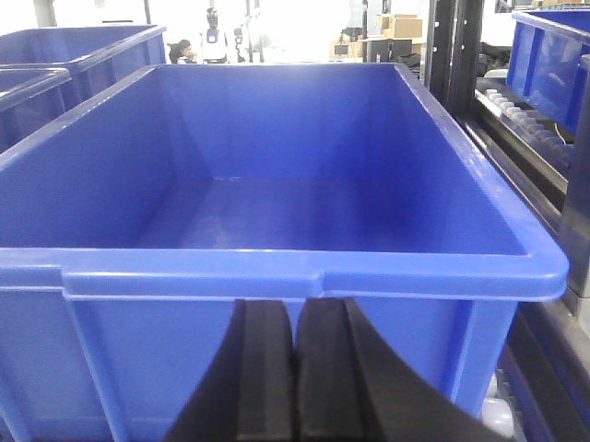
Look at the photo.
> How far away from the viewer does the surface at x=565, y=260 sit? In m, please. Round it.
The surface at x=565, y=260 sits about 0.21 m away.
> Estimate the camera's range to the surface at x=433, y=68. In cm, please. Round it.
Maybe 94 cm.
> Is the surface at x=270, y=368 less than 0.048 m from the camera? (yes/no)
No
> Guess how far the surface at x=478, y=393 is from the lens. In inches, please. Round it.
About 10 in from the camera.
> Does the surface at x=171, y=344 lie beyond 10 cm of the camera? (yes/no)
Yes
